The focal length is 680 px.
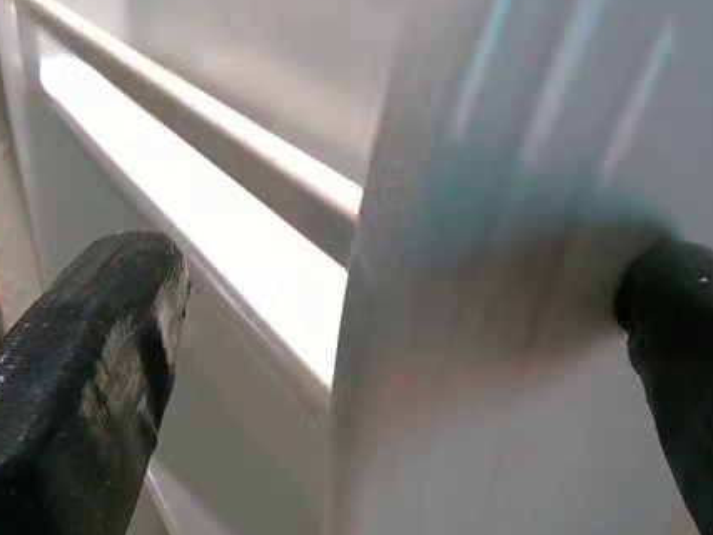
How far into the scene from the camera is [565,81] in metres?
0.076

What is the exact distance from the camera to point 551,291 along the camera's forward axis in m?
0.093

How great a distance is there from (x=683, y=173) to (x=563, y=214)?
0.066 feet

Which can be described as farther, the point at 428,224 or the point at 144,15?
the point at 144,15

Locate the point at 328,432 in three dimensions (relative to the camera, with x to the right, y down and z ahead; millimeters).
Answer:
(-4, 24, 102)

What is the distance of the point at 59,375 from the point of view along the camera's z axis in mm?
64

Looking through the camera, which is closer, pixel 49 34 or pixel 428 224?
pixel 428 224

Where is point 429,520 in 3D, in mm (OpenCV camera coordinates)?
(12, 41, 111)

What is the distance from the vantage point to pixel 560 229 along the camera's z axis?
3.45 inches

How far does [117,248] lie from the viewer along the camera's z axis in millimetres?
90

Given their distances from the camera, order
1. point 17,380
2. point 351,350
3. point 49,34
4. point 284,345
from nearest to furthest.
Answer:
point 17,380 < point 351,350 < point 284,345 < point 49,34

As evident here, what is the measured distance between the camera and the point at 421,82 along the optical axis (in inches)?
2.88

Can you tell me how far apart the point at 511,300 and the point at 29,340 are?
0.059 m

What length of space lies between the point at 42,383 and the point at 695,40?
0.274ft

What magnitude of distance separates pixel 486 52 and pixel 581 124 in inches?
0.69

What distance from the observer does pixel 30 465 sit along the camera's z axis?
0.190 ft

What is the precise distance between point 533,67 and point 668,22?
2.0 centimetres

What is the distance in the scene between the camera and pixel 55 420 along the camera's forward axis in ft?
0.200

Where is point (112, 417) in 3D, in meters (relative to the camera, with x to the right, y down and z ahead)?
(-0.026, 0.016, 0.072)

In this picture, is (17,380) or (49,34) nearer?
(17,380)

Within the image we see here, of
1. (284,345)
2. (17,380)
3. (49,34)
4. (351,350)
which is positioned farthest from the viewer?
(49,34)

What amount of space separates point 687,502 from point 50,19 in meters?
0.295

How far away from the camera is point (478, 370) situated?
0.317 ft
